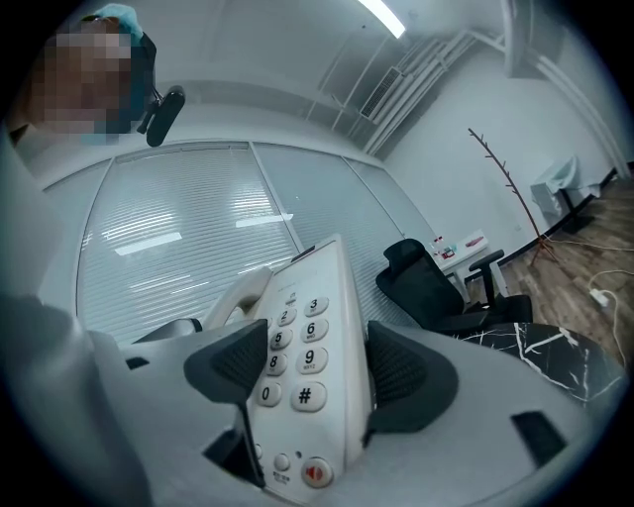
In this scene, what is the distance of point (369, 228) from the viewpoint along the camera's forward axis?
1142 millimetres

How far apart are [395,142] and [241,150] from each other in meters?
2.530

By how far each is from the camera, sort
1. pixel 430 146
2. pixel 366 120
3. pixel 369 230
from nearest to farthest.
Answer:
1. pixel 369 230
2. pixel 430 146
3. pixel 366 120

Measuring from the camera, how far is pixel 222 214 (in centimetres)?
66.6

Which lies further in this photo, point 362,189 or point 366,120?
point 366,120

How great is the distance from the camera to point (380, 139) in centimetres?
202.5

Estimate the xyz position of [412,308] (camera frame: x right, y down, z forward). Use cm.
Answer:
(51.1, 31.9, 70.4)

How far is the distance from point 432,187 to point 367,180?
1.148 metres

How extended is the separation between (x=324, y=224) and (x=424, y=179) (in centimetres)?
203.9

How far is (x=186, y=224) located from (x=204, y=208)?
0.124 meters

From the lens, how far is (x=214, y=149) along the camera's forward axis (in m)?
0.856

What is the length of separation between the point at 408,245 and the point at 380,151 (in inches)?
94.57

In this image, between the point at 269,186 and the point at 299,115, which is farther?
the point at 299,115

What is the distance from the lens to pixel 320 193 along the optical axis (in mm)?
1081

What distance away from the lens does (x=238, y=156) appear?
2.993ft

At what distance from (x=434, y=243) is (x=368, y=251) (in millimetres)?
660

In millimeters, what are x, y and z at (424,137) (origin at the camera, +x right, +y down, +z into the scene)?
(1664, -1772, 1716)

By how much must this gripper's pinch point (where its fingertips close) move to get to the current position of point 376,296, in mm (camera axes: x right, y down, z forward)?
(360, 230, 742)

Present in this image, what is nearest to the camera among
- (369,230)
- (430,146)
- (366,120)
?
(369,230)

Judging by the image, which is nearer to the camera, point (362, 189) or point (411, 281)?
point (411, 281)

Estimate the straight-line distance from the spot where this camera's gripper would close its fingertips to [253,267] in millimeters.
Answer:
586

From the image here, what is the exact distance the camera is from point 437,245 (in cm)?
107.5

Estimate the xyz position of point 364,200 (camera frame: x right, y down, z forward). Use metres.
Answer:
(0.424, -0.460, 1.323)

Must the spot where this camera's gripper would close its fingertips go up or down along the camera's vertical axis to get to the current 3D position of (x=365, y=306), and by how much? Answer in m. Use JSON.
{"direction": "down", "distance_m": 0.262}

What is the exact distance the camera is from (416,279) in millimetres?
816

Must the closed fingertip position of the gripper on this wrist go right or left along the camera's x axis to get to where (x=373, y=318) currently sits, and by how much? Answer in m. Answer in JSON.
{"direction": "right", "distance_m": 0.317}

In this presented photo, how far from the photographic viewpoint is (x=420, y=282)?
2.635 ft
